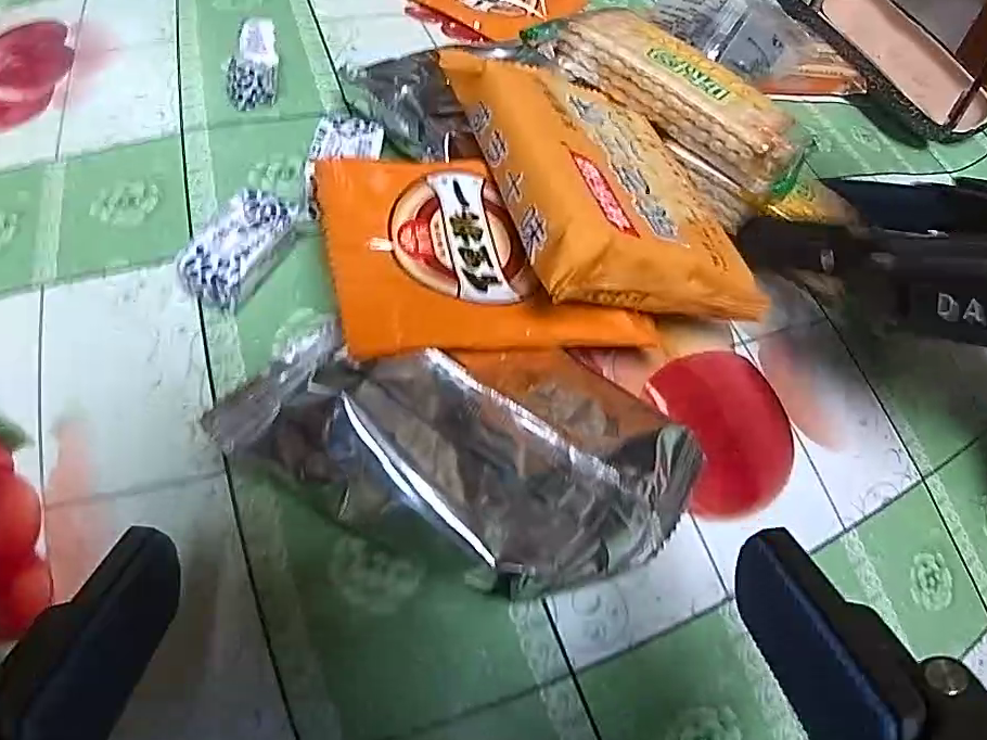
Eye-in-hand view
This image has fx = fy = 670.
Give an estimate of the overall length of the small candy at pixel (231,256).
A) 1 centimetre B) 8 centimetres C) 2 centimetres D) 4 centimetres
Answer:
D
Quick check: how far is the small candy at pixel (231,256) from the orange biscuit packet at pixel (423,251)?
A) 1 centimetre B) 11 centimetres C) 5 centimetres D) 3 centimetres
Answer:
C
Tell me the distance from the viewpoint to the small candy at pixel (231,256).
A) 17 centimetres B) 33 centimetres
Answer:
A
